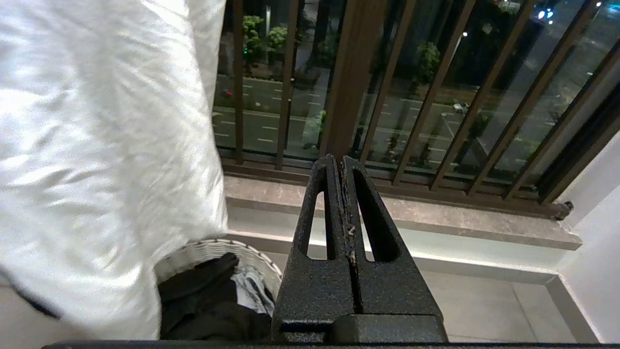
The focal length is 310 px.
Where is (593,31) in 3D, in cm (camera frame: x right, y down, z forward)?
(64.2, -32.6, 69.0)

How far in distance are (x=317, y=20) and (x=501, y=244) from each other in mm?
920

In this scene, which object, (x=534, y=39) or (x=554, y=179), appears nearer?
(x=534, y=39)

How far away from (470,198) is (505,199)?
0.393 ft

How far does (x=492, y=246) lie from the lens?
1.049 m

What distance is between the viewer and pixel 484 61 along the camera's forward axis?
75.7cm

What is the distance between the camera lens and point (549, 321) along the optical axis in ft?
3.458

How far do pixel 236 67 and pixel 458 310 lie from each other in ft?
3.456

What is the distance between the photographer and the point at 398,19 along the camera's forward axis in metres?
0.722

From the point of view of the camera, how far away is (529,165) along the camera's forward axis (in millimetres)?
933

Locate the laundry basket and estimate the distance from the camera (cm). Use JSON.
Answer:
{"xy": [216, 253], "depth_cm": 77.0}

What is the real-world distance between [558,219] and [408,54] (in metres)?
0.770

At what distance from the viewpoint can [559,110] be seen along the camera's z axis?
2.721 feet

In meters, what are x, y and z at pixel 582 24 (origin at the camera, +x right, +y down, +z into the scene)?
(0.604, -0.334, 0.674)

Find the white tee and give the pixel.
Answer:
(97, 146)

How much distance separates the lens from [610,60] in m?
0.722

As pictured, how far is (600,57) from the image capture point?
733mm
